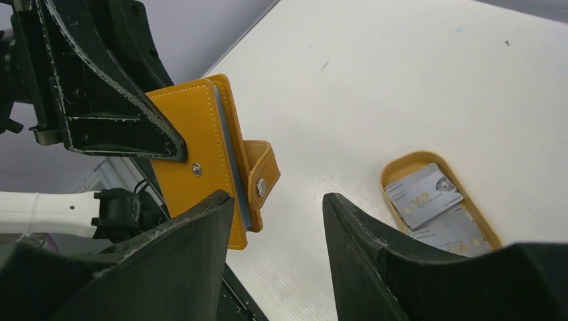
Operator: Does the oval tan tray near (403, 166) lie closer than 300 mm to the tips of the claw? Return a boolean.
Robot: False
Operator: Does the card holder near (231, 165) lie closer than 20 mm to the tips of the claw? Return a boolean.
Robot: False
